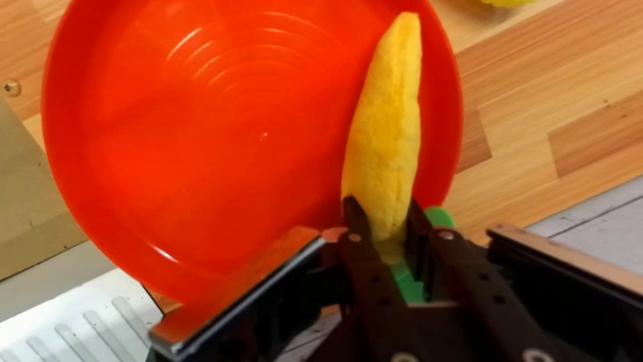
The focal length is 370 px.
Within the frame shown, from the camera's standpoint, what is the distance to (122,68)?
6.79 inches

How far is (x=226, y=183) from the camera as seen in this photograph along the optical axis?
0.642ft

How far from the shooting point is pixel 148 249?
0.648ft

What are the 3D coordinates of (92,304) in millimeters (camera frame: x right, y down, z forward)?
(-147, 78, 235)

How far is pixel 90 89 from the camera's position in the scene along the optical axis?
171 millimetres

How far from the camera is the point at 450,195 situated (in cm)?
21.1

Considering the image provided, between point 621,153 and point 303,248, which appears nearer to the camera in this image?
point 303,248

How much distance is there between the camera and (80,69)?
0.538ft

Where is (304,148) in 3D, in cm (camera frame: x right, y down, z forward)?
(-1.0, -1.8, 19.3)

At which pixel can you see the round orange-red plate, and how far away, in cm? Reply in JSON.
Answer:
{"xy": [211, 151], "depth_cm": 19.0}

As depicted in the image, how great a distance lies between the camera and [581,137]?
8.12 inches

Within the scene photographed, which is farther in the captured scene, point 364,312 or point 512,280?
point 512,280

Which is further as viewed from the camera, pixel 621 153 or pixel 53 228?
pixel 53 228

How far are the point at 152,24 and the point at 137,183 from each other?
7.8 cm

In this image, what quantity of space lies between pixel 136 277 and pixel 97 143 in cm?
6.9

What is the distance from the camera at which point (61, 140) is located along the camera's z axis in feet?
0.545

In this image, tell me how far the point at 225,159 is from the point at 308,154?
4.3 centimetres
